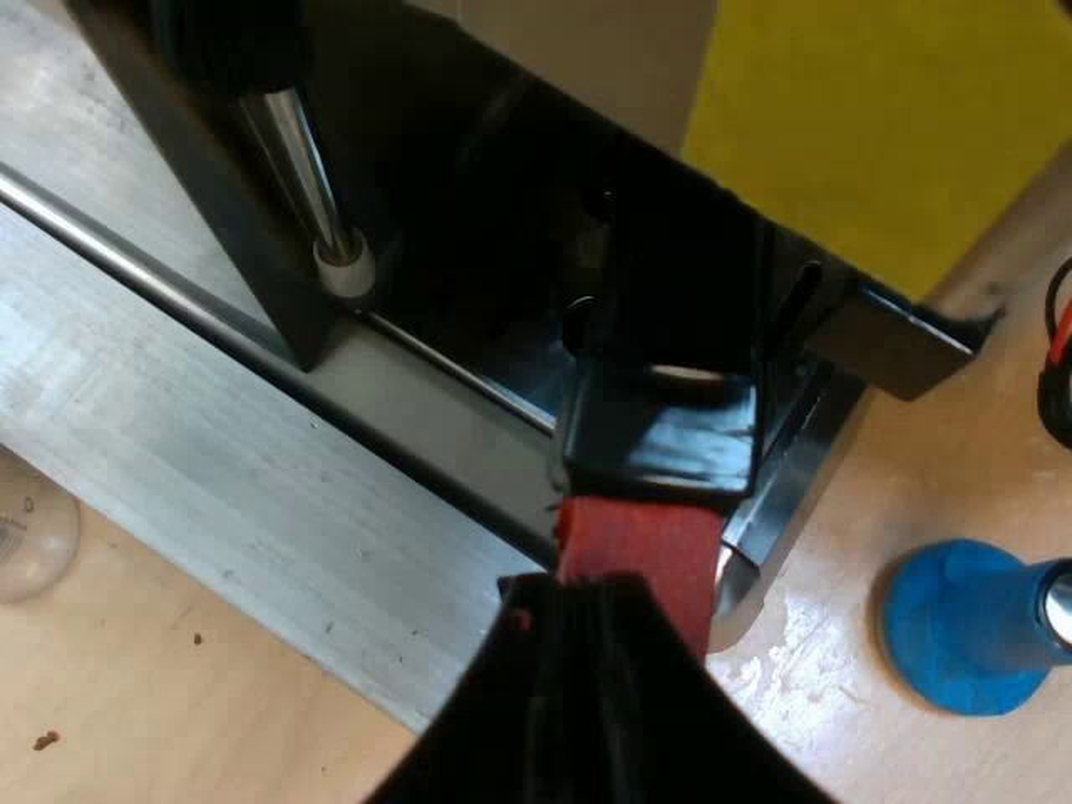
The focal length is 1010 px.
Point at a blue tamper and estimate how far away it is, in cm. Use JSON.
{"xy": [953, 628], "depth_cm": 28.3}
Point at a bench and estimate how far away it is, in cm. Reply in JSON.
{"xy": [838, 721], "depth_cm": 29.7}
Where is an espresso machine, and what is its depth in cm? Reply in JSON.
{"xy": [873, 134], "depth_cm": 7.5}
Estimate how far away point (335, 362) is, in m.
0.263
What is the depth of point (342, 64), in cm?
19.5
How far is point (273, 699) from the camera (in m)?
0.292
